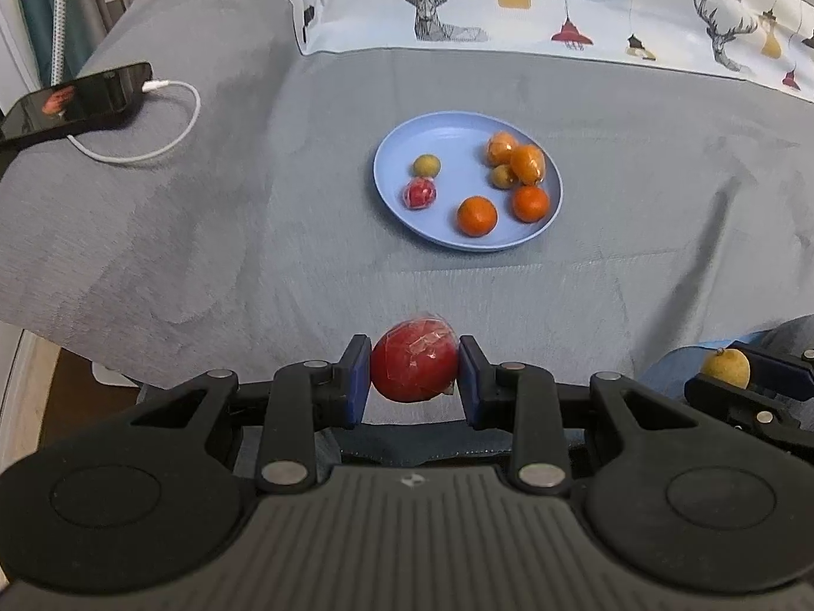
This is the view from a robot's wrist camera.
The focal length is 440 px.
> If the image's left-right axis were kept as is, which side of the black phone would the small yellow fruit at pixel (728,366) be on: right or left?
right
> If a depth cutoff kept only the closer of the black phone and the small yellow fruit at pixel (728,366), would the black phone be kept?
no
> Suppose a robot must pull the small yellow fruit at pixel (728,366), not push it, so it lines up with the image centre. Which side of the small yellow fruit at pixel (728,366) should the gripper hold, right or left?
left
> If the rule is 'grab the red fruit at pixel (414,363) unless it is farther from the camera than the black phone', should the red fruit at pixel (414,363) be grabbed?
yes
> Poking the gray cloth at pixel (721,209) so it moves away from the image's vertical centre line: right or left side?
left
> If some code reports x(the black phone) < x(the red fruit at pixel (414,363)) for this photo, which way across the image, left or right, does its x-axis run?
right
